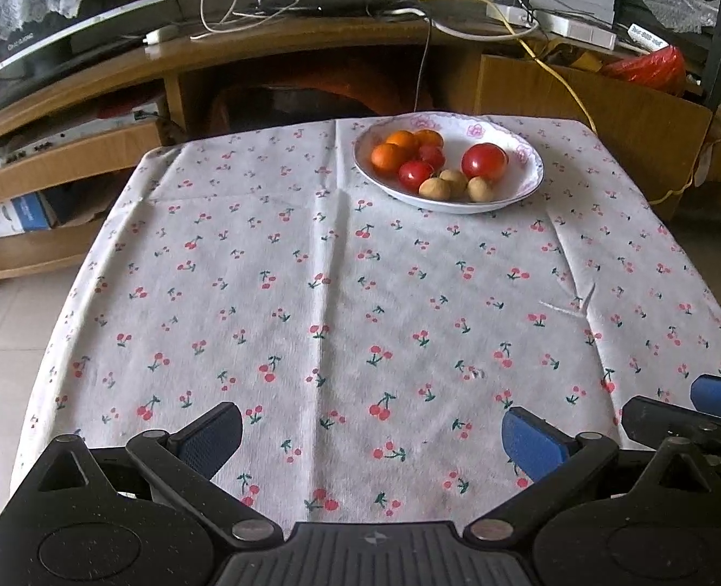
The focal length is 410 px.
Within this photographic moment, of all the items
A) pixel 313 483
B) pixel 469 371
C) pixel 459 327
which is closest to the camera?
pixel 313 483

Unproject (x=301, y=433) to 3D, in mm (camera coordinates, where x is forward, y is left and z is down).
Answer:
(223, 35, 81)

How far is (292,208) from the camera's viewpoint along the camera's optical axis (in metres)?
0.364

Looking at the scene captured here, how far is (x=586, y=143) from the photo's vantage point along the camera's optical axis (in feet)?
1.438

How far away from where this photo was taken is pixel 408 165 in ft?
1.149

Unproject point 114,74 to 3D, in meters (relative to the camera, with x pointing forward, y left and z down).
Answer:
(0.389, 0.312, -0.280)

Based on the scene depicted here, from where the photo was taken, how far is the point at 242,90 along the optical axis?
523mm

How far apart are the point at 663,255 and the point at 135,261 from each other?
49.2 cm

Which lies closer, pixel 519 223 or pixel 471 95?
pixel 519 223

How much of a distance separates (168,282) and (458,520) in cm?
27.5

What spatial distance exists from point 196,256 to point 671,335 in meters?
0.397

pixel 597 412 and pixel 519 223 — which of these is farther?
pixel 519 223

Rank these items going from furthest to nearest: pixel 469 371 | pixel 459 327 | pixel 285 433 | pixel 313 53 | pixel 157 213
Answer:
pixel 313 53
pixel 157 213
pixel 459 327
pixel 469 371
pixel 285 433

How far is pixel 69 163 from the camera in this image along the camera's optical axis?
450 mm

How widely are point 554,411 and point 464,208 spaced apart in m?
0.166

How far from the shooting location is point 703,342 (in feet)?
0.789

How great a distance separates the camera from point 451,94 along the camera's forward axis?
60.6 cm

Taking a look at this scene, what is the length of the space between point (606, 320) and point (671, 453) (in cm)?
22.7

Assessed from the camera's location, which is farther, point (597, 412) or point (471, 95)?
point (471, 95)

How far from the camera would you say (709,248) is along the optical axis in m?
0.724

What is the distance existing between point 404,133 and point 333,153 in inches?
3.52

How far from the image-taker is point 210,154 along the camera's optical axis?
1.462ft

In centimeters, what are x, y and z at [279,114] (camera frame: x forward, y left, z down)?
(57.6, 12.6, -27.6)
